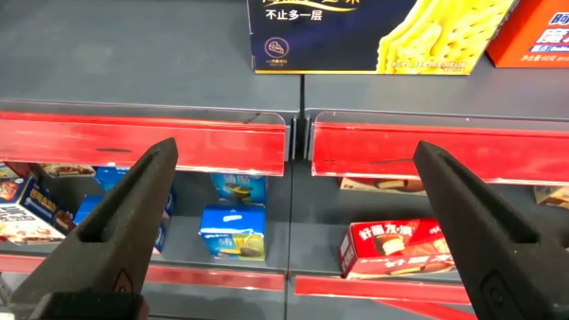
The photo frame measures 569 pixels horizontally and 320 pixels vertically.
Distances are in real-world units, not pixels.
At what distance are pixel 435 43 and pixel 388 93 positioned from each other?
44 mm

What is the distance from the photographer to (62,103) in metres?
0.218

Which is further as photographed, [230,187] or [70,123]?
[230,187]

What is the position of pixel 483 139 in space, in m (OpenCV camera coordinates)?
(0.134, -0.014, 0.213)

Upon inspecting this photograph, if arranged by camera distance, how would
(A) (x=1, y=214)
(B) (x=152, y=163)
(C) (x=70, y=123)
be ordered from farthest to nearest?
(A) (x=1, y=214) > (C) (x=70, y=123) > (B) (x=152, y=163)

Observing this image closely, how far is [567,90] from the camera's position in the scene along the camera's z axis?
0.739 ft

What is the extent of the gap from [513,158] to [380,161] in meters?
0.091

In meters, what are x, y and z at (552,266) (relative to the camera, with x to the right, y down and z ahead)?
(0.061, 0.024, 0.073)

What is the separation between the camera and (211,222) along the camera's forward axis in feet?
1.550

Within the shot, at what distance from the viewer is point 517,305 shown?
2.89 inches

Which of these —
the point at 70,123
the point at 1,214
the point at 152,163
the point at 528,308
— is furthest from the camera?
the point at 1,214

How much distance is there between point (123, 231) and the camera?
0.257 feet

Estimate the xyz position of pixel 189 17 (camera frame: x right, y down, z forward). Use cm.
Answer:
(-8.7, -13.0, 27.9)

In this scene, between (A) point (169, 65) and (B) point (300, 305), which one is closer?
(A) point (169, 65)

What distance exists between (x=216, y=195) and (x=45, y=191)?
287 millimetres

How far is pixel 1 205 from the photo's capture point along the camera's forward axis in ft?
1.499

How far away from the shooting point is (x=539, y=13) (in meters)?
0.205

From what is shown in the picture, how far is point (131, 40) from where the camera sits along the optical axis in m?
0.260

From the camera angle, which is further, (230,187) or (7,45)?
(230,187)

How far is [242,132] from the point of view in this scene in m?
0.217

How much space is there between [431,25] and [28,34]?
0.329 meters

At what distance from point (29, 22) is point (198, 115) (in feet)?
0.672

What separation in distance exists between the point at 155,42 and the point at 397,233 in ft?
1.356
